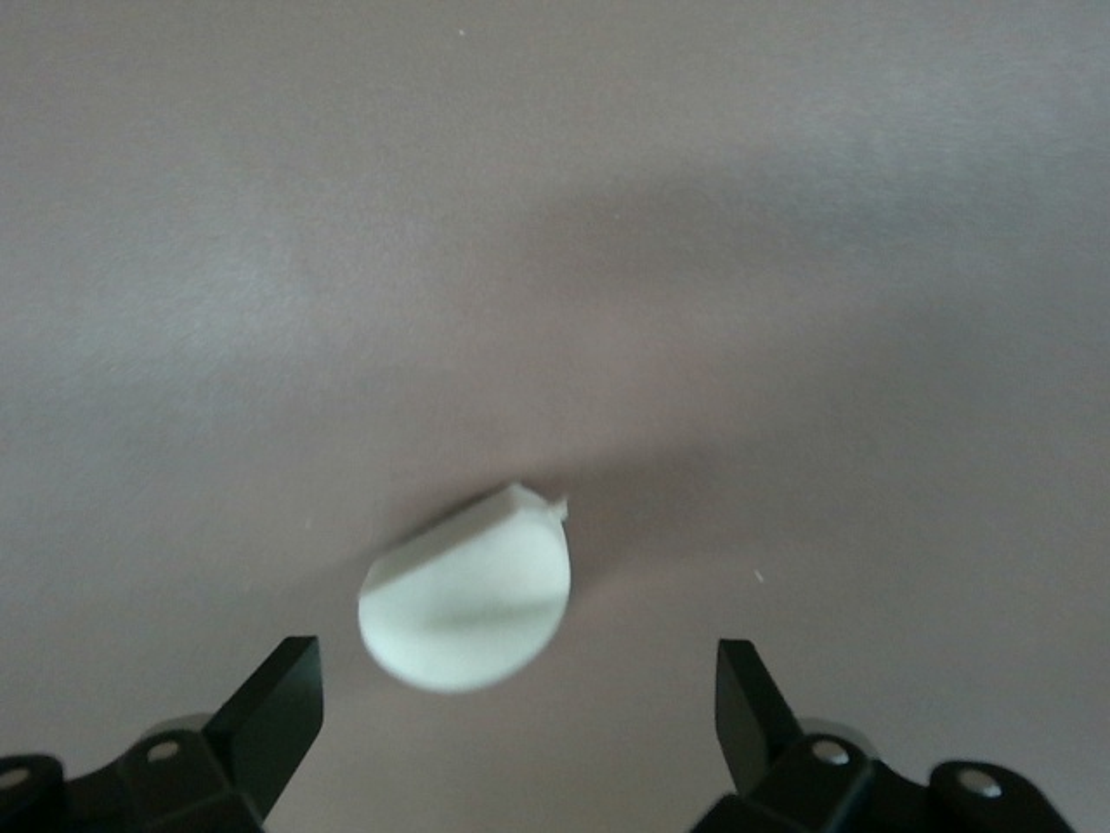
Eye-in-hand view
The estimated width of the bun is 0.066 meters.
